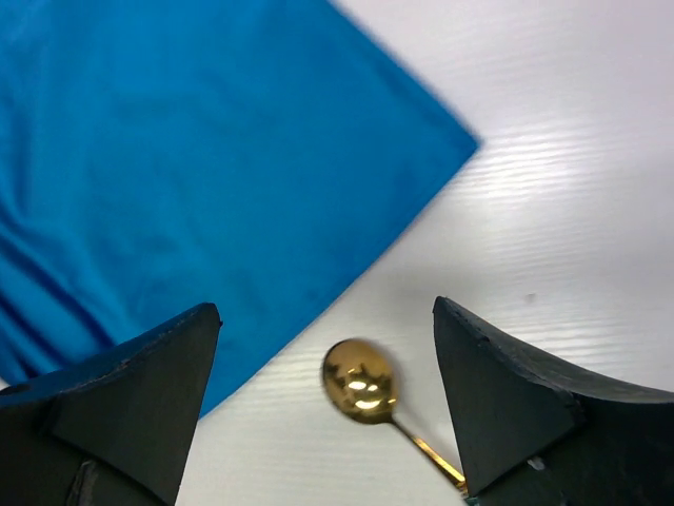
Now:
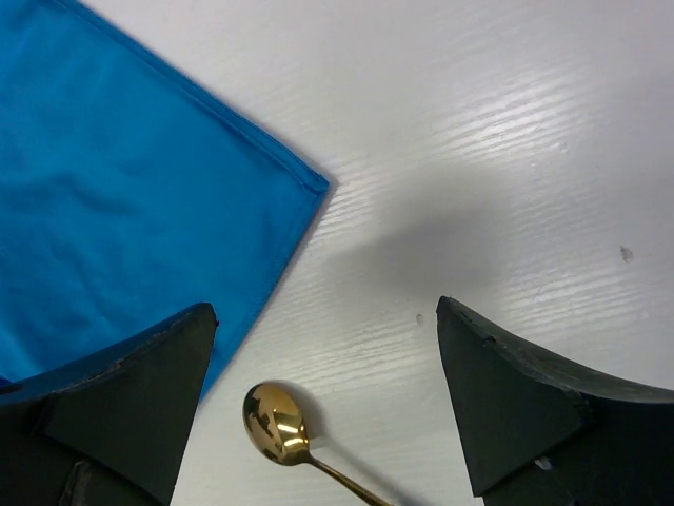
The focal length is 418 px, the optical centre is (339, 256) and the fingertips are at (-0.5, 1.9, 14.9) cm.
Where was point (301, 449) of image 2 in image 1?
[383, 410]
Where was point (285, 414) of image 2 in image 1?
[368, 374]
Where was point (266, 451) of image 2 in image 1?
[343, 408]
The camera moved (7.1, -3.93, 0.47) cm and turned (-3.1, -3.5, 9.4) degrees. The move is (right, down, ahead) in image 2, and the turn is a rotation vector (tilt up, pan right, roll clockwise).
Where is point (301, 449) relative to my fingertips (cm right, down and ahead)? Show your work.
In image 1: (383, 410)
Lens distortion: small
Corrected for the turn = (383, 410) rotated by (3.1, 3.5, -9.4) degrees = (431, 375)
Shift in x = 431 − 301 = 130 px
Pixels from centre = 431 − 339 = 92 px
Depth = (focal length × move right − pixels from centre × move ahead) / shift = (418 × 7.1 − 92 × 0.47) / 130 = (2967.8 − 43.24) / 130 = 2924.56 / 130 = 22.5 cm
Right of the camera = (x − centre x) × depth / focal length = (301 − 339) × 22.5 / 418 = -2.0 cm
Down from the camera = (y − centre y) × depth / focal length = (449 − 256) × 22.5 / 418 = 10.4 cm
From the fingertips = (right, down, depth) − fingertips = (-2.0, 10.4, 22.5) − (-0.5, 1.9, 14.9) = (-1.5, 8.5, 7.6) cm
Between the fingers? no
